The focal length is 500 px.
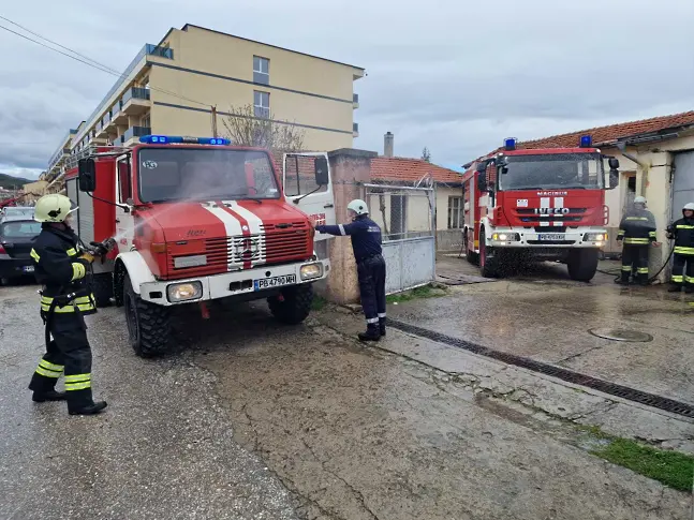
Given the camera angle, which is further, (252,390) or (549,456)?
(252,390)

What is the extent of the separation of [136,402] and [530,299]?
20.7ft

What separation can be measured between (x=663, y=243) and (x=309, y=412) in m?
8.73

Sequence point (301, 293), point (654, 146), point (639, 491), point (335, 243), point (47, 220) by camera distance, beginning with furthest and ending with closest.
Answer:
point (654, 146) > point (335, 243) > point (301, 293) > point (47, 220) > point (639, 491)

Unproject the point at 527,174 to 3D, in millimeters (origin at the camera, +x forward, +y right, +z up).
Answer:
(9797, 3536, 1684)

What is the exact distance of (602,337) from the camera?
19.1 feet

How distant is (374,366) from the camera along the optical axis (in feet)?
16.3

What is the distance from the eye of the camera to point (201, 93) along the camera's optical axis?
31141 millimetres

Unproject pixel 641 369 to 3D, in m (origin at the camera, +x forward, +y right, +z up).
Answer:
(4.71, 2.78, -1.03)

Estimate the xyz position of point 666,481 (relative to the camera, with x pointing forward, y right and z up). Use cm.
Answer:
(284, 182, -126)

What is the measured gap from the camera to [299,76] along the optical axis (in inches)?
1412

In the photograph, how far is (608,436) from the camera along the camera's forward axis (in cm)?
343

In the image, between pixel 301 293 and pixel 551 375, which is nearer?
pixel 551 375

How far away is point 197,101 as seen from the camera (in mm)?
31031

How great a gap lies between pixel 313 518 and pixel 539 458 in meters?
1.50

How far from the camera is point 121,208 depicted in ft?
19.4

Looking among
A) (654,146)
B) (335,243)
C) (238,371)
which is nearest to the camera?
(238,371)

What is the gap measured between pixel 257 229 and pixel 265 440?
2.39 meters

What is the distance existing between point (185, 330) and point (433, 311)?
3485mm

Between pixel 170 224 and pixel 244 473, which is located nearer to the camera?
pixel 244 473

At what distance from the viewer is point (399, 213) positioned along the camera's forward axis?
818 cm

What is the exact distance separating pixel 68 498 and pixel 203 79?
104 feet

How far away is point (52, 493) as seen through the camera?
284 cm
